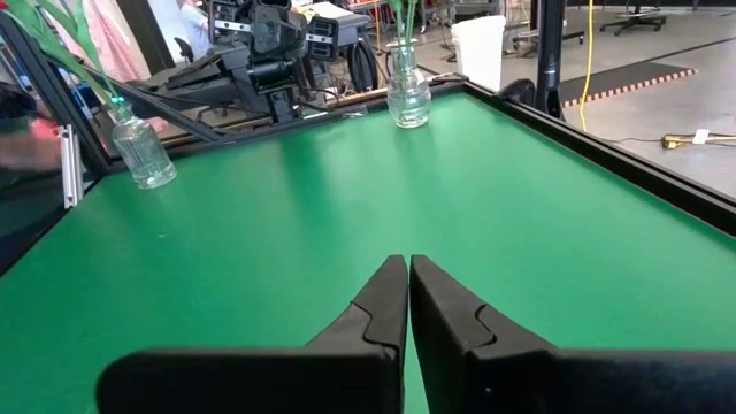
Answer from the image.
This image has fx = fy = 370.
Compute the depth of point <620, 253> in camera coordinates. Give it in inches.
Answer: ~11.9 in
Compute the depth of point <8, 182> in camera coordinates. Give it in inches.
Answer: ~28.1 in
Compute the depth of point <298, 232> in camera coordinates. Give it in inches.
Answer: ~16.4 in
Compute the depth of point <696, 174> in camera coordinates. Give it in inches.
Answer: ~72.2 in
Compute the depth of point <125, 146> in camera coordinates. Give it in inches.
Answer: ~22.7 in
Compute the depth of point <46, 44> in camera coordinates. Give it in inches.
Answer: ~18.1 in
